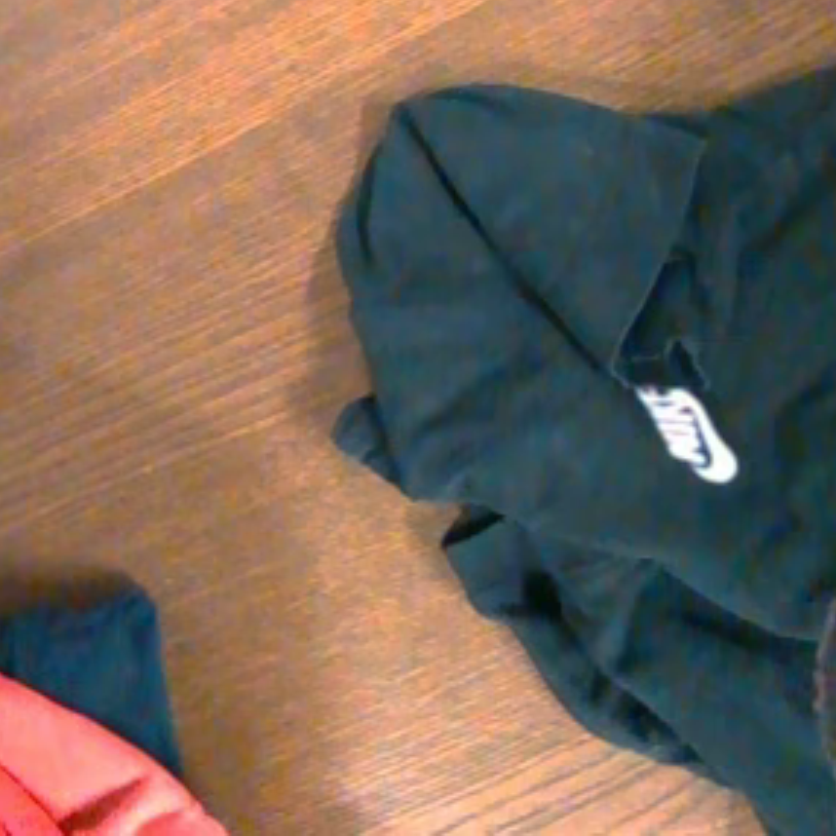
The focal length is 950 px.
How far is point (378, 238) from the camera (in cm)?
33.7
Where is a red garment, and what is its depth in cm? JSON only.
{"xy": [65, 781], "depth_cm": 28.7}
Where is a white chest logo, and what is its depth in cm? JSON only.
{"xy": [697, 445], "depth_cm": 30.5}
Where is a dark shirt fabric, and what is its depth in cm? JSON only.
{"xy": [80, 656], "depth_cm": 31.3}
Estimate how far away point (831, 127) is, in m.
0.31
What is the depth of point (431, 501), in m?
0.32
